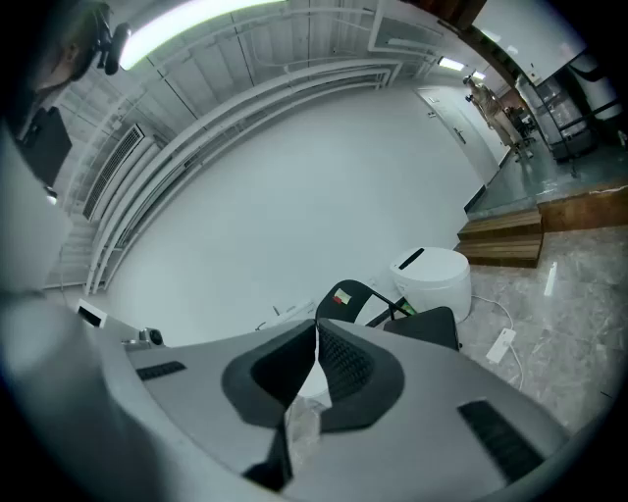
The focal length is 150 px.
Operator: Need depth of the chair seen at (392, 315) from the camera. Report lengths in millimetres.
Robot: Estimated at 816 millimetres.
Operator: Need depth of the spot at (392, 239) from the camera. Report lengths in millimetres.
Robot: Estimated at 1434 millimetres.
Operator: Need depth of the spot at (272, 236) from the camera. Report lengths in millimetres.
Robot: Estimated at 1403 millimetres.
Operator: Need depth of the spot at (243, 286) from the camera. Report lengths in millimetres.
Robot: Estimated at 1368 millimetres.
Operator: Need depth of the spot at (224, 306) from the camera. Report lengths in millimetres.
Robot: Estimated at 1353 millimetres.
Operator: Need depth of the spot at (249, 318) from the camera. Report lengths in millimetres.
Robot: Estimated at 1350 millimetres.
